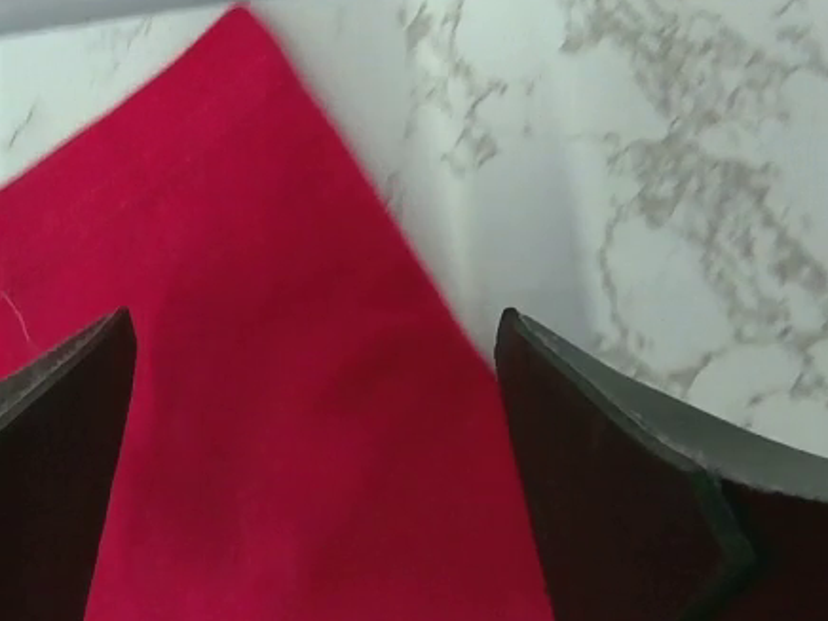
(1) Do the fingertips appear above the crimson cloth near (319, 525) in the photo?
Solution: Yes.
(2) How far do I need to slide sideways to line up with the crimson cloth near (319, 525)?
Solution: 0.1 cm to the right to line up with the crimson cloth near (319, 525).
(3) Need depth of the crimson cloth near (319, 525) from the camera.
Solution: About 15.3 cm.
